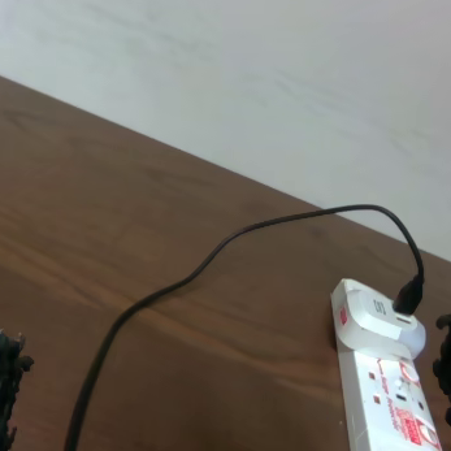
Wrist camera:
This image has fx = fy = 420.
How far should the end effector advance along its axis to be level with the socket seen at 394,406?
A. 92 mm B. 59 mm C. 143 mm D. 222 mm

C

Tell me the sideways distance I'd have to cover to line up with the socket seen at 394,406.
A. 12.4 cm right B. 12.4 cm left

A

